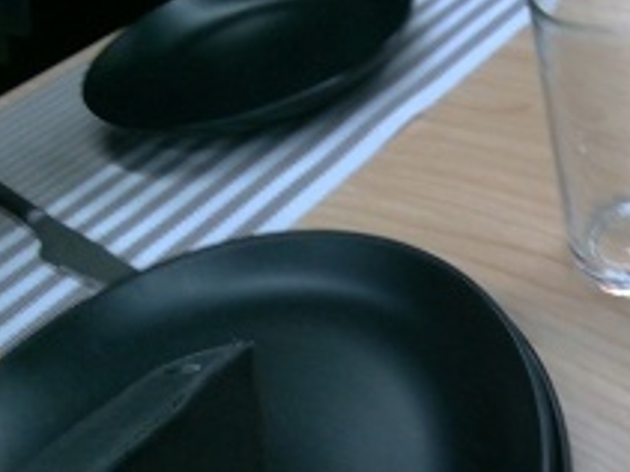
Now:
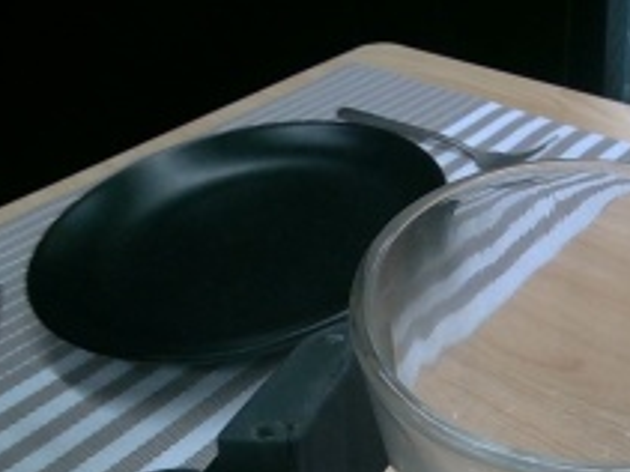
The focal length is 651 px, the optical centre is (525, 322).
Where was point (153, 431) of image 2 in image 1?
[202, 187]
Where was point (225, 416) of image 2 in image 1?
[257, 171]
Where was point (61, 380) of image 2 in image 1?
[124, 170]
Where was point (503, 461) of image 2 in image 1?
moved
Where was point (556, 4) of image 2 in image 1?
out of view
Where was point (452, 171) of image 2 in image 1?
out of view
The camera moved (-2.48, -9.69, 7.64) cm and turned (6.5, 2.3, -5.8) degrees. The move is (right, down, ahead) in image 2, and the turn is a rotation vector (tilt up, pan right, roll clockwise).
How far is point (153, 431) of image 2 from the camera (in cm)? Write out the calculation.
In image 1: (202, 187)
Lens distortion: small
Corrected for the turn = (202, 187) rotated by (-6.5, -2.3, 5.8) degrees = (187, 227)
Shift in y = 227 − 431 = -204 px
Pixels from centre = 227 − 322 = -95 px
Depth = (focal length × move down − pixels from centre × move ahead) ÷ shift = (651 × (-9.69) − (-95) × 7.64) ÷ (-204) = (-6308.19 − (-725.8)) ÷ (-204) = -5582.39 ÷ (-204) = 27.4 cm
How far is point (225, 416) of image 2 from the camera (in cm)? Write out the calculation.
In image 1: (257, 171)
Lens distortion: small
Corrected for the turn = (257, 171) rotated by (-6.5, -2.3, 5.8) degrees = (245, 218)
Shift in y = 218 − 416 = -198 px
Pixels from centre = 218 − 322 = -104 px
Depth = (focal length × move down − pixels from centre × move ahead) ÷ shift = (651 × (-9.69) − (-104) × 7.64) ÷ (-198) = (-6308.19 − (-794.56)) ÷ (-198) = -5513.63 ÷ (-198) = 27.8 cm
